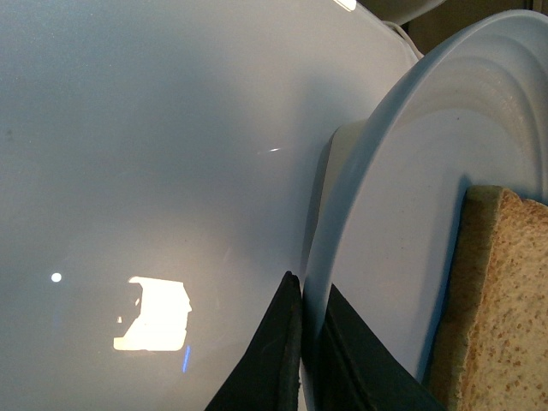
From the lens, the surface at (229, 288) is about 399 millimetres away.
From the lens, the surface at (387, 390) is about 61 millimetres away.
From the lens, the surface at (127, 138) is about 342 millimetres away.
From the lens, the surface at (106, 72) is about 333 millimetres away.
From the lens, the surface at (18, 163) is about 292 millimetres away.
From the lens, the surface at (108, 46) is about 334 millimetres away.
